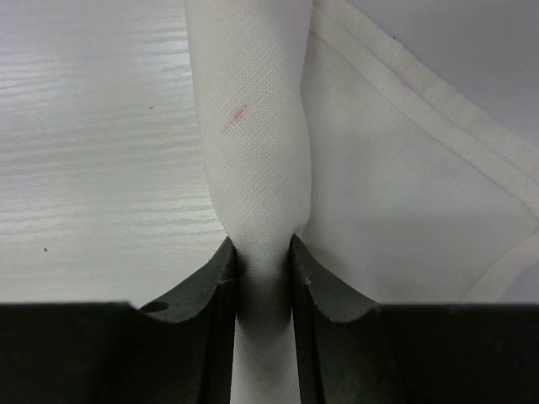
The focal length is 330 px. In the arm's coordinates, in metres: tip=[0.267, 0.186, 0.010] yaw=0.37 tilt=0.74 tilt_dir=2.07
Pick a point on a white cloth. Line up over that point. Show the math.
White cloth: pixel (422, 202)
Going straight down, the gripper lands at: (263, 248)
Offset right in the picture ≈ 0.068 m
Offset up in the picture ≈ 0.021 m
Picture right, in the arm's axes = (cos(yaw), sin(yaw)) = (cos(0.37), sin(0.37)) = (0.932, 0.362)
Picture up, in the arm's axes = (-sin(yaw), cos(yaw)) = (-0.362, 0.932)
Move = offset right × picture right + offset up × picture up = 0.068 × (0.932, 0.362) + 0.021 × (-0.362, 0.932) = (0.056, 0.044) m
Target = tip + move = (0.267, 0.186) + (0.056, 0.044) = (0.323, 0.230) m
Length of the move = √(0.056² + 0.044²) = 0.071 m
Lined up to begin with (within 0.02 m)? 0.071 ≥ 0.02, so no
